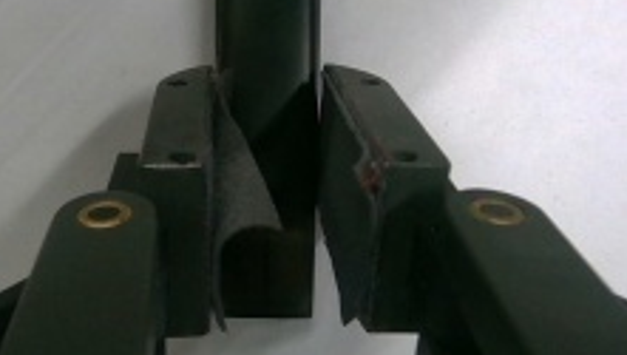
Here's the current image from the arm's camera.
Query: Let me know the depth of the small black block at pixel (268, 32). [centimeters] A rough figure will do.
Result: 10
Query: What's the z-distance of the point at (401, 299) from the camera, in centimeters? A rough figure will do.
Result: 9
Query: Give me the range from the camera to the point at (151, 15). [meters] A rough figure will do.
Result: 0.11
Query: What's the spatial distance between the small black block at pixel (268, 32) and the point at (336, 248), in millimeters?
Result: 36
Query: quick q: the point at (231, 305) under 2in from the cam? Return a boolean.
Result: False
